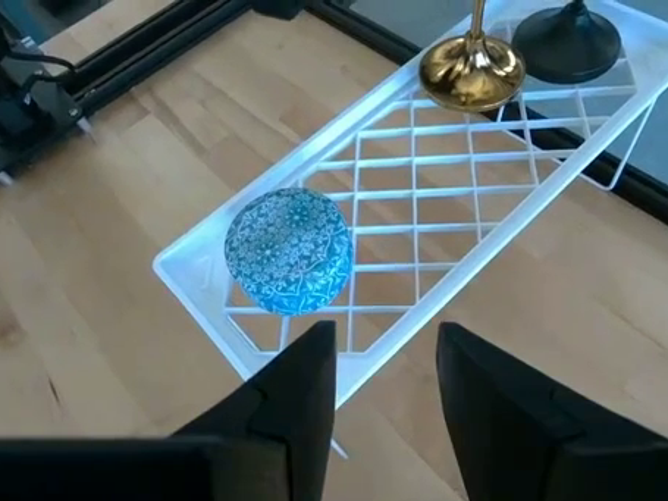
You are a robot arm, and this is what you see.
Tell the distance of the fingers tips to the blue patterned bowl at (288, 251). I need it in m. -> Approx. 0.128 meters
